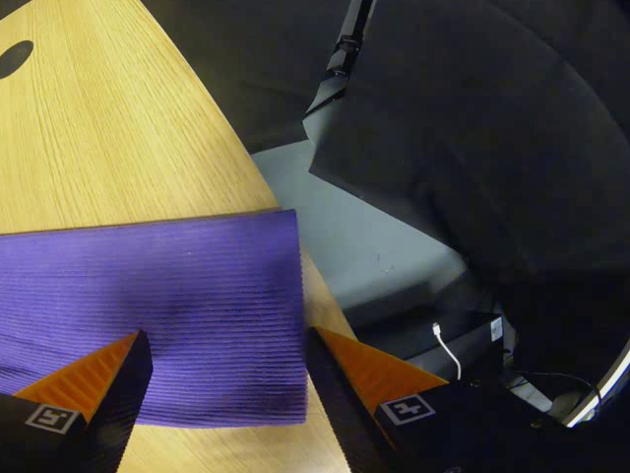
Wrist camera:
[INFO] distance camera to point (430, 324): 618 millimetres
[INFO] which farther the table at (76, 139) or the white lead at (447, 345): The white lead
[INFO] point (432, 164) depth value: 656 millimetres
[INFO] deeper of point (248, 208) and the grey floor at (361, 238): The grey floor at (361, 238)
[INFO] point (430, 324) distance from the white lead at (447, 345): 77 millimetres
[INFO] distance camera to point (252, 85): 613 millimetres
